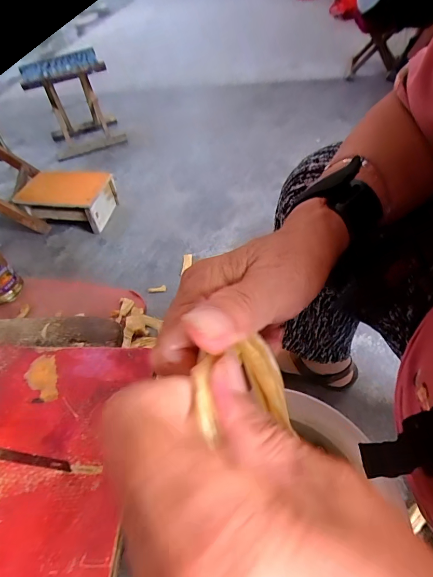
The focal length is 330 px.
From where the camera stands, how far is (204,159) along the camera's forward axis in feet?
4.397

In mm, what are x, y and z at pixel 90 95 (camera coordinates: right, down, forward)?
(-493, -753, 1293)

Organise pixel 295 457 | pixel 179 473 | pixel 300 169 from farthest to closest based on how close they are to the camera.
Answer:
pixel 300 169, pixel 295 457, pixel 179 473

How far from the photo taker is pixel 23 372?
0.234 m

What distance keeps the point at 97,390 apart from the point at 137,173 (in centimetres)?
119.4

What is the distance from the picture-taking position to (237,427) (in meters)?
0.101

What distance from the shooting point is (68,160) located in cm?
138.6

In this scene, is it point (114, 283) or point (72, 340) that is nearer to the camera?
point (72, 340)

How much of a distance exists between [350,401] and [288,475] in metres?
0.628

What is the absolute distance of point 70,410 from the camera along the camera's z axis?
0.696 ft

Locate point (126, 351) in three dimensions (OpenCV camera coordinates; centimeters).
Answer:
(-6.4, 4.5, 23.6)

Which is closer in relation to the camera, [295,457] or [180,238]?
[295,457]

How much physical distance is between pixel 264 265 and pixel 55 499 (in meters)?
0.169

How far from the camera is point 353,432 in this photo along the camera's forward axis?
371 mm

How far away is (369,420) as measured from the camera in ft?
2.067

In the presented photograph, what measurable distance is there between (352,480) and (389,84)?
2467 mm

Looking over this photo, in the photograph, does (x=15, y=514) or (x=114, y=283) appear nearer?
(x=15, y=514)

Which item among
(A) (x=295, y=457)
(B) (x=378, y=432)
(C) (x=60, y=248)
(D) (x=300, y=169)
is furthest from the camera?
(C) (x=60, y=248)

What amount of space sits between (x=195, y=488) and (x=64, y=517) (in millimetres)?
151

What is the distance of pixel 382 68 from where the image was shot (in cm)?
197.6

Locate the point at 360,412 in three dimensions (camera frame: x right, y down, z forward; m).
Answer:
(0.278, 0.239, 0.638)

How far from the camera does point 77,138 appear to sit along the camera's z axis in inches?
58.33

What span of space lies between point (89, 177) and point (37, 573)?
1.053 meters
